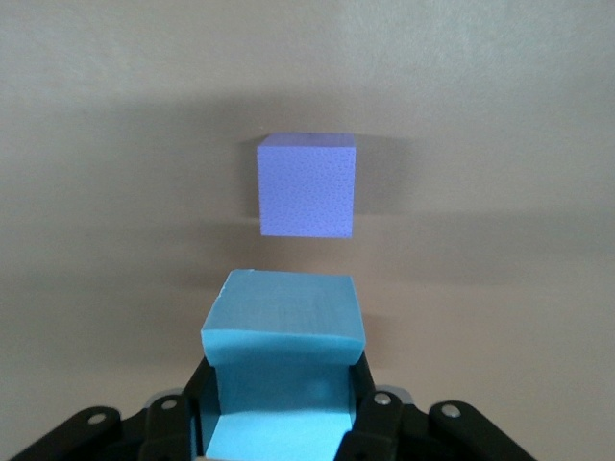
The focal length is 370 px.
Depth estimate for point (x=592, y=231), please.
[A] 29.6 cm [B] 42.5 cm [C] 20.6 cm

A

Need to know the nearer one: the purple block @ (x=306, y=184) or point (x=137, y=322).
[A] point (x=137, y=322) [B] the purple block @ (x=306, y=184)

B

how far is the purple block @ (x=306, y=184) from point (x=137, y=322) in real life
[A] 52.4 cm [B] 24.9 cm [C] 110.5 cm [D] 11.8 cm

B

